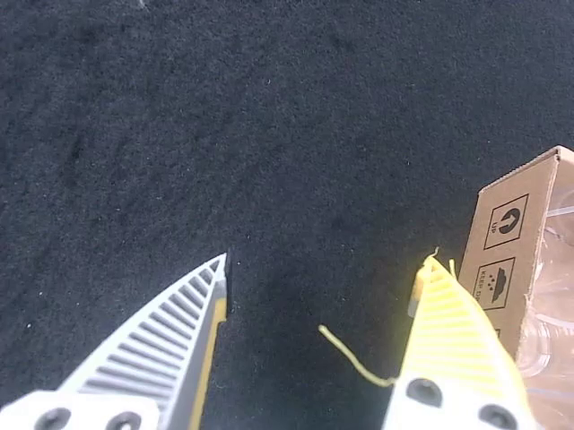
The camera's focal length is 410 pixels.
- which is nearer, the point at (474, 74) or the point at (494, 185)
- The point at (494, 185).
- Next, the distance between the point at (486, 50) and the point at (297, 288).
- 19.6 cm.
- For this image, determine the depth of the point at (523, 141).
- 23.8 cm.
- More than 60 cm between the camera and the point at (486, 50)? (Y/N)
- N.
